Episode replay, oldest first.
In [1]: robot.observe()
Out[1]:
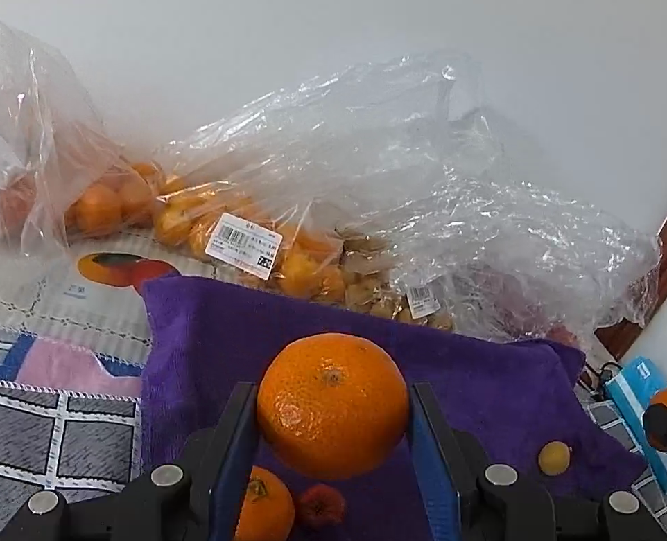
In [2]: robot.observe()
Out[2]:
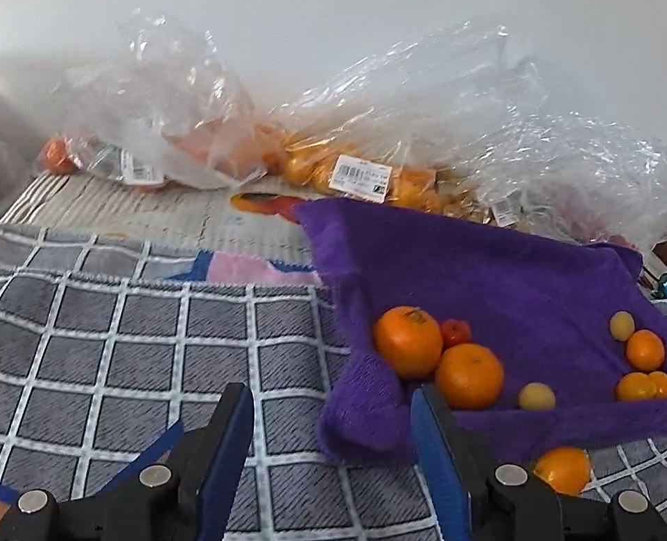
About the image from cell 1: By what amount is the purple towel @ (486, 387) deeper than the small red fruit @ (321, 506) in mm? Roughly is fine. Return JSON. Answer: {"value_mm": 160}
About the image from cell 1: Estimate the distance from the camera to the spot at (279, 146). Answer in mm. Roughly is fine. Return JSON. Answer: {"value_mm": 325}
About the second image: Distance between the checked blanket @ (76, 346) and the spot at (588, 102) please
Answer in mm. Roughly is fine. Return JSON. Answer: {"value_mm": 635}
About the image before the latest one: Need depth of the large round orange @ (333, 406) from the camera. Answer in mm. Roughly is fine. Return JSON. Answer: {"value_mm": 100}
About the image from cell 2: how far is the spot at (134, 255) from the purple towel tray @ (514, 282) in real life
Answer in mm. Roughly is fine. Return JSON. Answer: {"value_mm": 318}
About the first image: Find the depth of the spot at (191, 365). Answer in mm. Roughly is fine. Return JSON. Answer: {"value_mm": 198}
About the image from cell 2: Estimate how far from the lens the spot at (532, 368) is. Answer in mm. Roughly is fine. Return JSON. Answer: {"value_mm": 281}
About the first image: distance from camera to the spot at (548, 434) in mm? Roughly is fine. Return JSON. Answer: {"value_mm": 312}
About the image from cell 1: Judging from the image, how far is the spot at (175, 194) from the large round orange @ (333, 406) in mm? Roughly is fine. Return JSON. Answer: {"value_mm": 273}
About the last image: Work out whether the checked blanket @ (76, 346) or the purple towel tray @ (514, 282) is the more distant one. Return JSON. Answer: {"value": "purple towel tray"}
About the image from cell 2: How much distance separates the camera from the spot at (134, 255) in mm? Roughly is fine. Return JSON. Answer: {"value_mm": 278}
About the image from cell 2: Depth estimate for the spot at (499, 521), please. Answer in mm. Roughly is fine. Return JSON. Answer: {"value_mm": 66}
